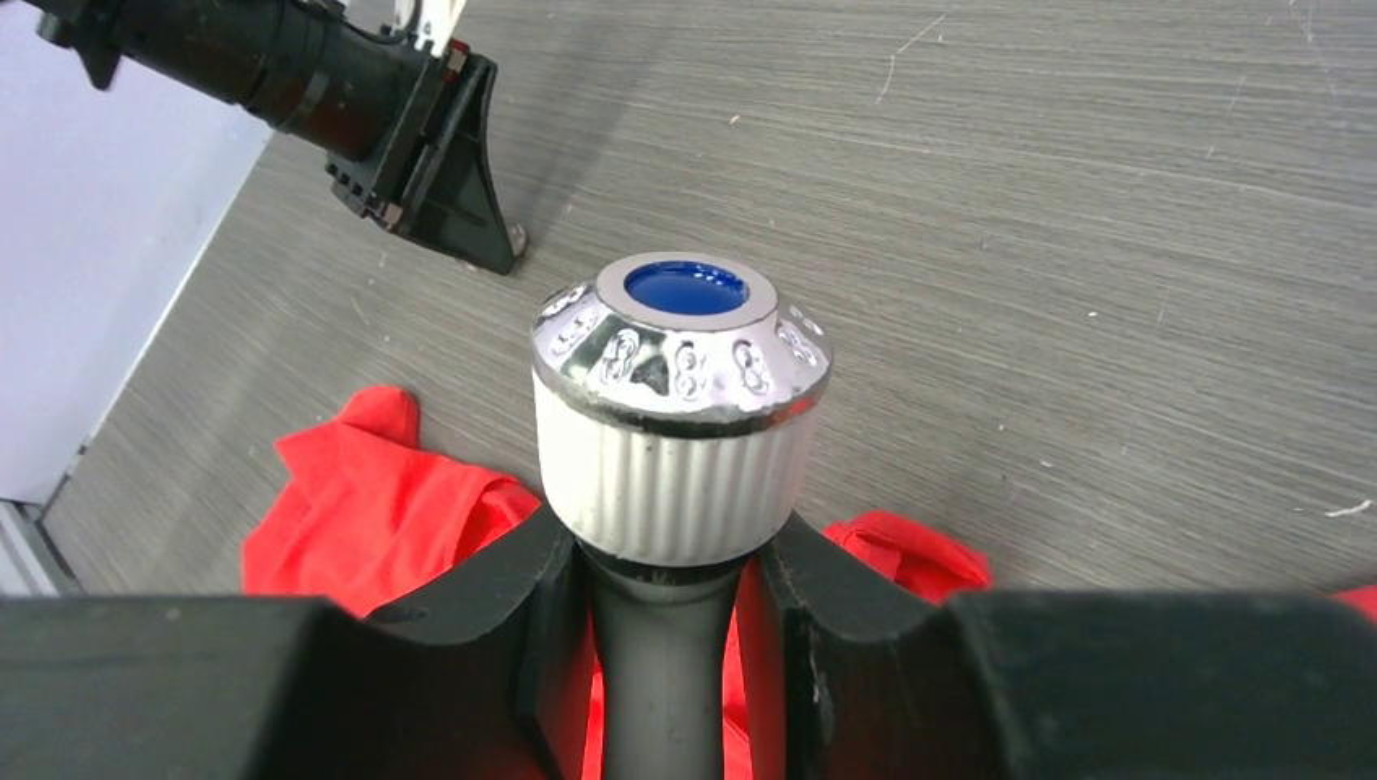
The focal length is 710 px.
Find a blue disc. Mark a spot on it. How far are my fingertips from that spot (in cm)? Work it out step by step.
Where the fingertips would meet: pixel (665, 484), depth ≈ 14.9 cm
Blue disc: pixel (690, 288), depth ≈ 9.5 cm
Forward = object depth - fingertip depth = 9.5 - 14.9 = -5.4 cm
Right of the fingertips ≈ 0.5 cm
Down from the fingertips ≈ -3.3 cm
Straight-line distance = √(forward² + right² + down²) = √((-5.4)² + 0.5² + (-3.3)²) = 6.3 cm
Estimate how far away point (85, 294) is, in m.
0.653
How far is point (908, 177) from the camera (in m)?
0.335
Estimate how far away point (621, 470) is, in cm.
8.5
